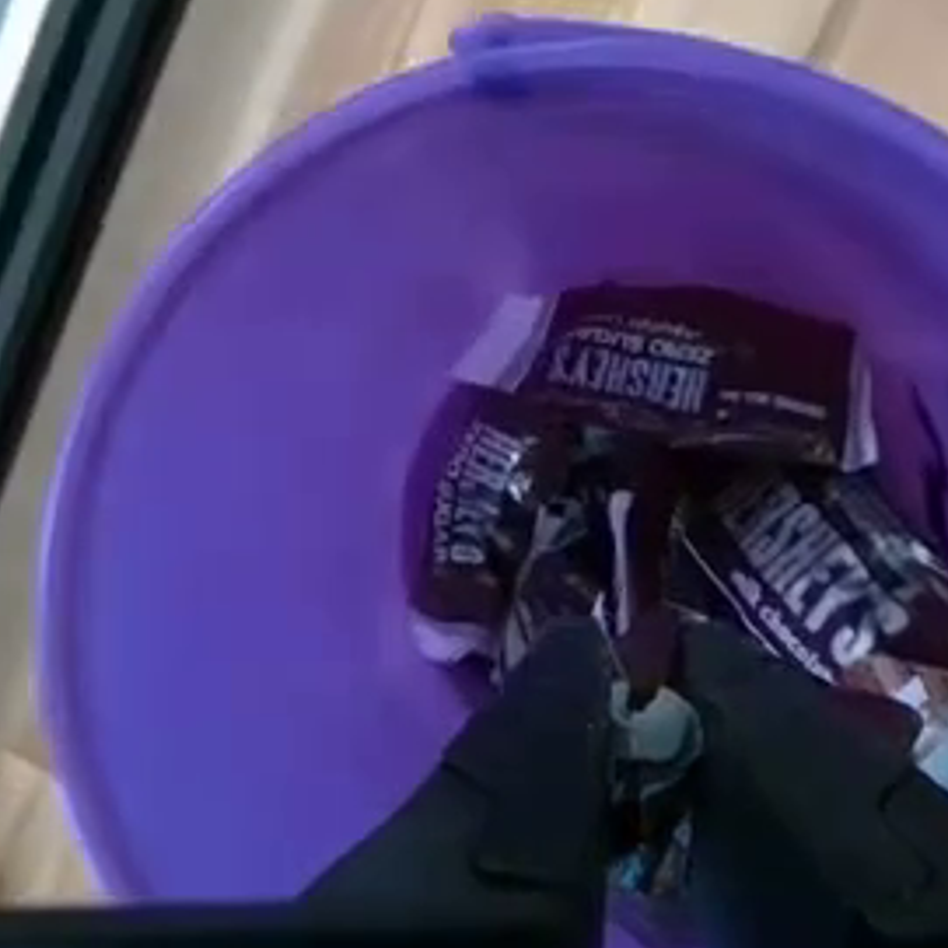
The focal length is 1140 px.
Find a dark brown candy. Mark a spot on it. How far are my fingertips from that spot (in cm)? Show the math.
Where the fingertips would meet: at (646, 670), depth ≈ 11.0 cm
Dark brown candy: at (690, 369), depth ≈ 20.2 cm
Ahead = object depth − fingertip depth = 20.2 − 11.0 = 9.2 cm
Right of the fingertips ≈ 1.7 cm
Down from the fingertips ≈ -3.7 cm
Total distance = √(ahead² + right² + down²) = √(9.2² + 1.7² + (-3.7)²) = 10.1 cm
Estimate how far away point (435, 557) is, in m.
0.230
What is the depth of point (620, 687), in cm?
9.1
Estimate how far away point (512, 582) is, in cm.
22.6
